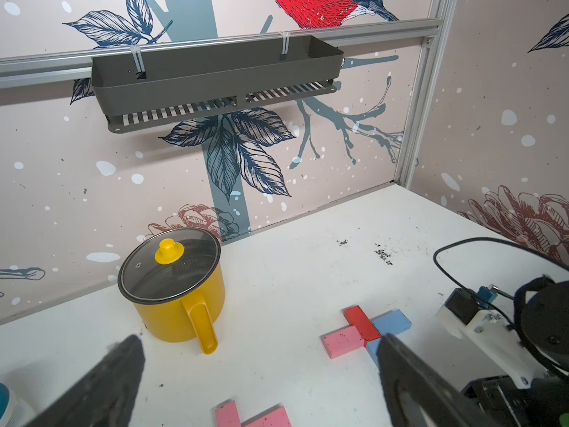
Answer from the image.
For the fingers to line up with the yellow pot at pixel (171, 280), the hand should shift 14 centimeters left.
Aligning the TCP with the red block at pixel (356, 316) requires a shift to the right.
Distance from the fingertips to the blue block at pixel (393, 323): 41 centimeters.
In the left-right direction, the pink block at pixel (344, 341) is displaced from the claw by 14 centimeters right.
The red block at pixel (356, 316) appears at a camera distance of 42 centimeters.
